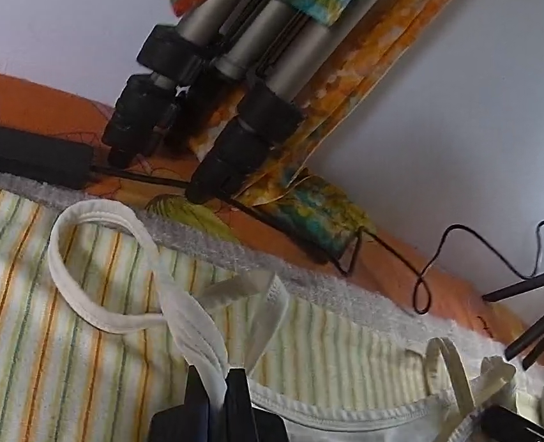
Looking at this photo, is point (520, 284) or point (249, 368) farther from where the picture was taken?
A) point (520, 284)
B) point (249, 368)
A)

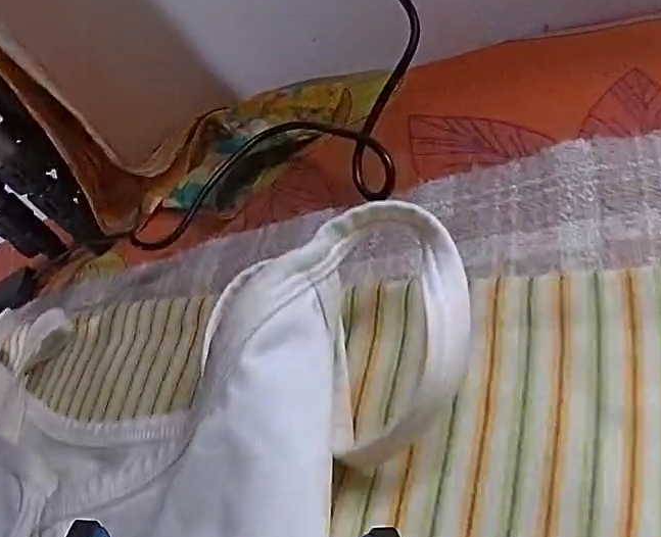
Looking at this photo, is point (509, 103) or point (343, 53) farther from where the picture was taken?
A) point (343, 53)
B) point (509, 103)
A)

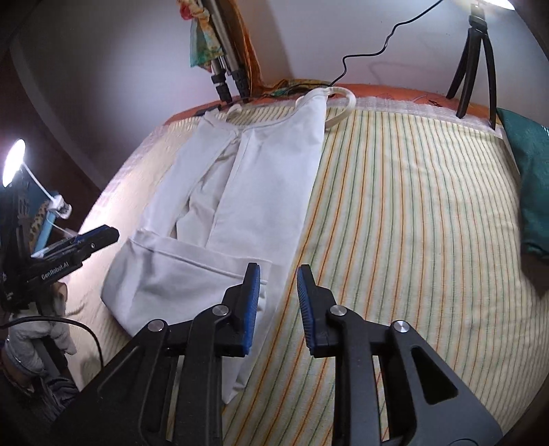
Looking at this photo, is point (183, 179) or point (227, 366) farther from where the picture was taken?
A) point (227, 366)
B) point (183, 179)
B)

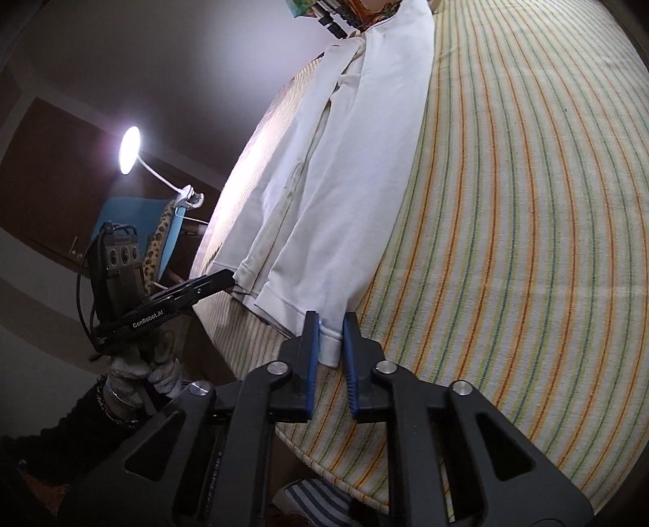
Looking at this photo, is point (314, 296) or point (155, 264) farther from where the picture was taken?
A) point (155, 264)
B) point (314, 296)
A)

